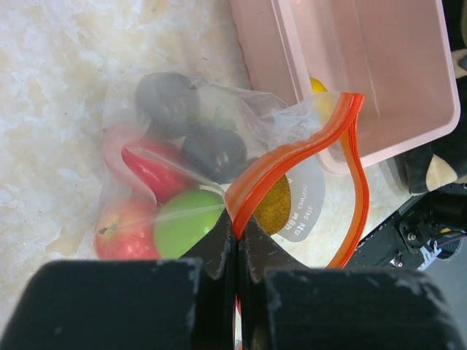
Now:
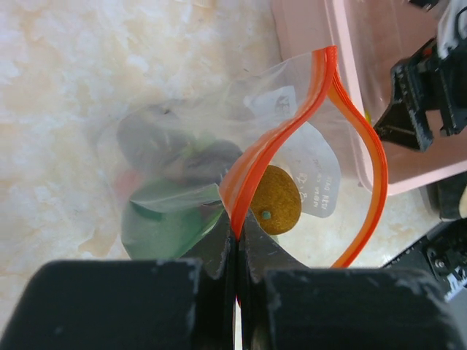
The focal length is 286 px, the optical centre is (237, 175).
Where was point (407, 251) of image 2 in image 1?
[380, 228]
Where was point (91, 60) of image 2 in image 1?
[41, 57]
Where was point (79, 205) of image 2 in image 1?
[42, 206]
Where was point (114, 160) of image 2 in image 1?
[75, 159]
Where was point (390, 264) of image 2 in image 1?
[364, 241]
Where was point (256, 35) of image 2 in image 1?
[213, 22]
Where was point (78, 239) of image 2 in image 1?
[44, 240]
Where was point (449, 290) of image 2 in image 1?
[423, 261]
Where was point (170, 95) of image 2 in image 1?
[128, 89]
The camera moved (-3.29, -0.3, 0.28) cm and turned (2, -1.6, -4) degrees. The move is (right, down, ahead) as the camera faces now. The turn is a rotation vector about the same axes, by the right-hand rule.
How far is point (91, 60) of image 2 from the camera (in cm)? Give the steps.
In image 1: (41, 57)
Lens distortion: small
Without the rotation = (41, 57) rotated by (-2, 1.6, 4) degrees = (63, 58)
Shift in x = 63 - 91 = -28 px
Pixels from centre = 63 - 237 = -174 px
Depth = (focal length * move right - pixels from centre * move ahead) / shift = (286 * (-3.29) - (-174) * 0.28) / (-28) = (-940.94 - (-48.72)) / (-28) = -892.22 / (-28) = 31.9 cm
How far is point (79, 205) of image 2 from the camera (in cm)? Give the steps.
In image 1: (42, 206)
Lens distortion: small
Without the rotation = (42, 206) rotated by (-2, 1.6, 4) degrees = (51, 202)
Shift in x = 51 - 79 = -28 px
Pixels from centre = 51 - 237 = -186 px
Depth = (focal length * move right - pixels from centre * move ahead) / shift = (286 * (-3.29) - (-186) * 0.28) / (-28) = (-940.94 - (-52.08)) / (-28) = -888.86 / (-28) = 31.7 cm
